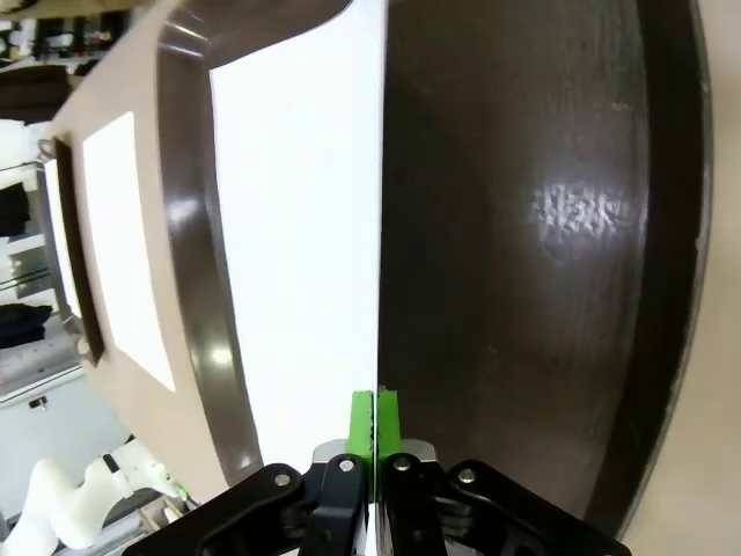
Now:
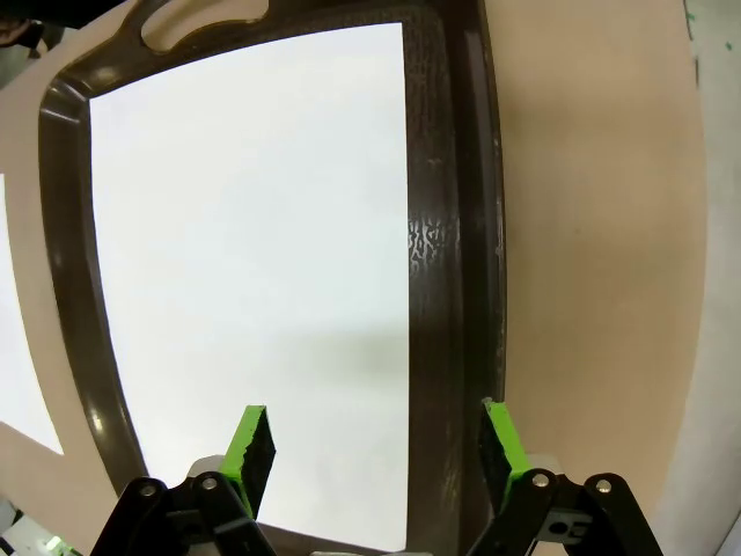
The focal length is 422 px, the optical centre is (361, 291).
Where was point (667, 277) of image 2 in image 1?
out of view
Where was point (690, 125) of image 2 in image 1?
out of view
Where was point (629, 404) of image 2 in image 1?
out of view
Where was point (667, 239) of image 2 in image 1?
out of view
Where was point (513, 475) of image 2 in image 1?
on the gripper
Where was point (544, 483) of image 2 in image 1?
on the gripper
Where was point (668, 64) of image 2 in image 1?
out of view
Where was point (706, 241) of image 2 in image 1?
out of view
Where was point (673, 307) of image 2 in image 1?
out of view
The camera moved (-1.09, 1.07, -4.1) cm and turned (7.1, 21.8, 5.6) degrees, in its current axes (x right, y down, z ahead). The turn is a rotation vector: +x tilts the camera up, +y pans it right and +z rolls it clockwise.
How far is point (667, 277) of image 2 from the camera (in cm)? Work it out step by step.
In image 1: out of view, so can't triangulate
Depth by eye ≈ 15.1 cm
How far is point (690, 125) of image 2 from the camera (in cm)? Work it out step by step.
In image 1: out of view, so can't triangulate
Depth by eye ≈ 13.2 cm
